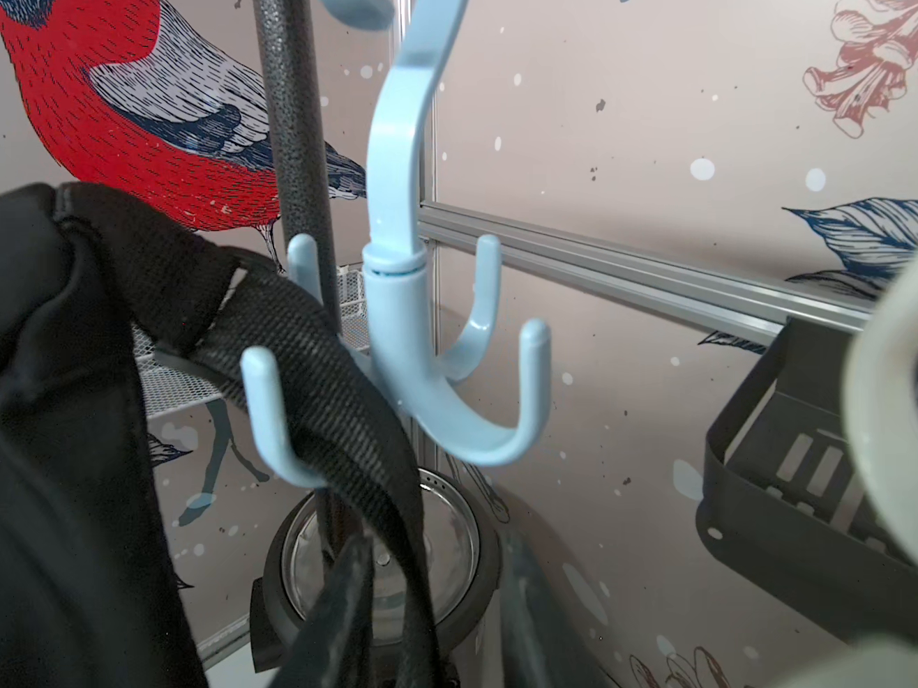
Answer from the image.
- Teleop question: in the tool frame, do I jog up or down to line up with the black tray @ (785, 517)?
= down
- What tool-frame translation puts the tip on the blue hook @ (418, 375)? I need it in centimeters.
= left by 0.5, up by 2.3, forward by 2.5
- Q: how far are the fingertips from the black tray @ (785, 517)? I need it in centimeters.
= 18.0
